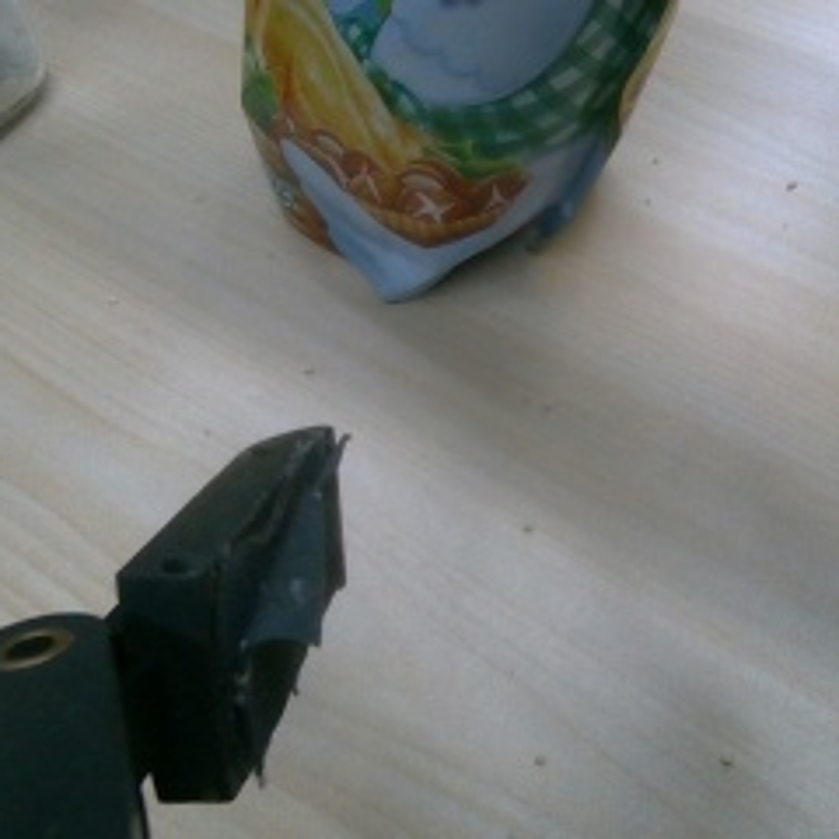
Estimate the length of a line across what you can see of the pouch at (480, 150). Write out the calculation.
Actual size ≈ 7.8 cm
Edge pixels: (260, 150), (613, 150)
Size in pixels = 613 - 260 = 353 px
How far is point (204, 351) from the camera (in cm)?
16.3
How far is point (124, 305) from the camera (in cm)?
16.9
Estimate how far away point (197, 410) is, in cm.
15.4
